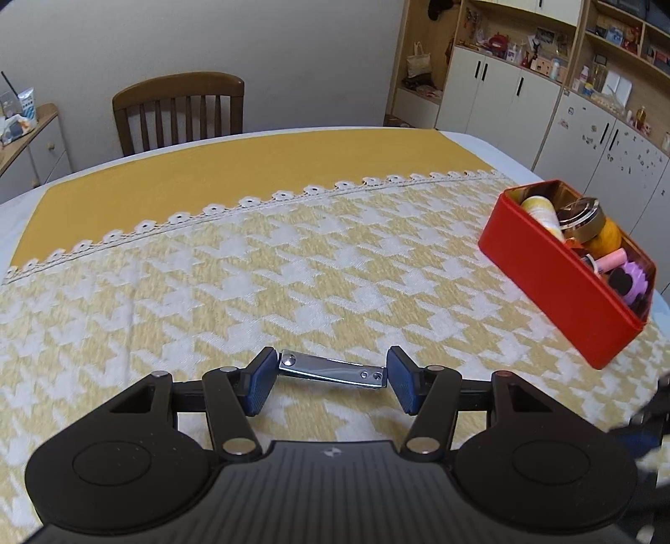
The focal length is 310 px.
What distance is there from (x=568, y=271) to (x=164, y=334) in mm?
300

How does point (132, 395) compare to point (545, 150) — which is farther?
point (545, 150)

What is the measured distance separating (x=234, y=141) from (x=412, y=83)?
9.248 feet

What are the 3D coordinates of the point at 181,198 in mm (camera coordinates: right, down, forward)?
(-152, -82, 285)

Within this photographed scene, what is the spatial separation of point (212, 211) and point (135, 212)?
8.6cm

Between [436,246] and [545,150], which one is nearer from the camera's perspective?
[436,246]

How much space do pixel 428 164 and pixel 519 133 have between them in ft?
6.239

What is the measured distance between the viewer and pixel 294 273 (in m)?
0.230

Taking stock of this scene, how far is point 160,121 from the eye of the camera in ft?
2.631

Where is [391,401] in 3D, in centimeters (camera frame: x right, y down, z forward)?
(3.4, 7.0, 16.8)

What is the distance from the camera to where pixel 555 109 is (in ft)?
4.479

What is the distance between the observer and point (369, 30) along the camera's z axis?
902 mm

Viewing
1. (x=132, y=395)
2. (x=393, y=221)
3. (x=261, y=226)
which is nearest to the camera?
(x=132, y=395)

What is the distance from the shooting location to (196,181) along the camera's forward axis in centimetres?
30.7

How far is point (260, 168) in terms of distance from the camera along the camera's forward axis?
338mm

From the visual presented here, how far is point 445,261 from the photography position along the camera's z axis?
259mm

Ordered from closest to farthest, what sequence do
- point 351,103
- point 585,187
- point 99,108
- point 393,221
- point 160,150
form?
point 393,221 → point 160,150 → point 99,108 → point 351,103 → point 585,187

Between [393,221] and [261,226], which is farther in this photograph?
[393,221]

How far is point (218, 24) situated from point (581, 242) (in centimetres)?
106.4

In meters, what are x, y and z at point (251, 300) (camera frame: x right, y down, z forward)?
(-0.055, 0.014, 0.208)

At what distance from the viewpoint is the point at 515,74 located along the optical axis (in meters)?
1.502

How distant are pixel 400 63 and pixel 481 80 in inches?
37.72

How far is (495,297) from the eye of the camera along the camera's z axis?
23.6 cm
